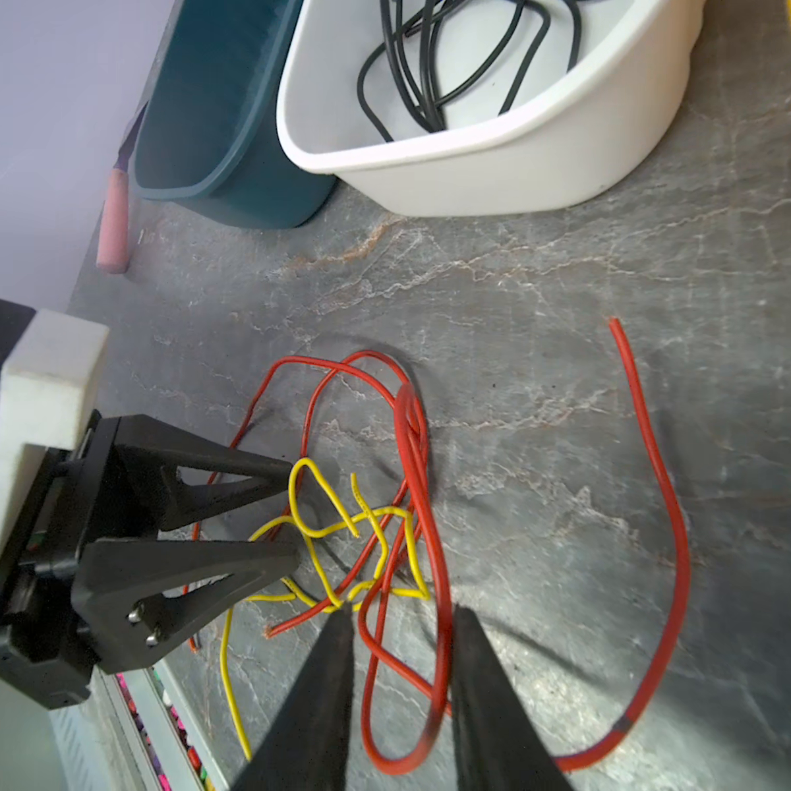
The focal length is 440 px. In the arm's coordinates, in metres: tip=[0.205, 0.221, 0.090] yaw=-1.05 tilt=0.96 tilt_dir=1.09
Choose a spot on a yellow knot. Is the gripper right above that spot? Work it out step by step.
Yellow knot: at (225, 658)
Where the gripper would land: (395, 633)
Error right in the image ~ -0.175 m
Error up in the image ~ -0.044 m
Image right, in the arm's axes = (cos(yaw), sin(yaw)) = (cos(-1.05), sin(-1.05)) = (0.498, -0.867)
Image up, in the arm's axes = (-sin(yaw), cos(yaw)) = (0.867, 0.498)
Move = error right * image right + error up * image up = -0.175 * (0.498, -0.867) + (-0.044) * (0.867, 0.498) = (-0.125, 0.130) m
Goal = tip + move = (0.205, 0.221) + (-0.125, 0.130) = (0.080, 0.351) m
Length of the move = sqrt((-0.125)**2 + 0.130**2) = 0.180 m
Lined up (within 0.02 m)? 0.180 >= 0.02, so no
